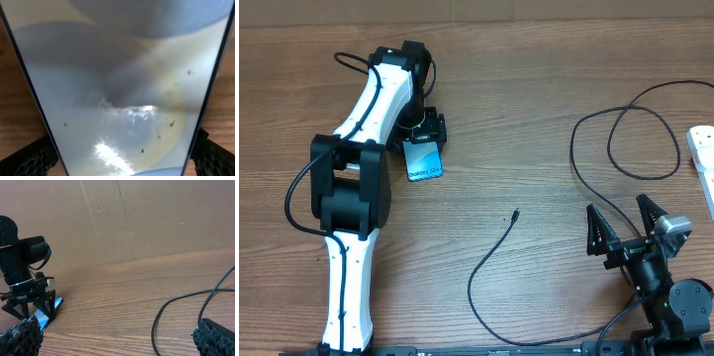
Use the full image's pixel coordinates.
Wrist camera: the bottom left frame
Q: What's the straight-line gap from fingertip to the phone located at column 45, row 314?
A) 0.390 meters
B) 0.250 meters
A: A)
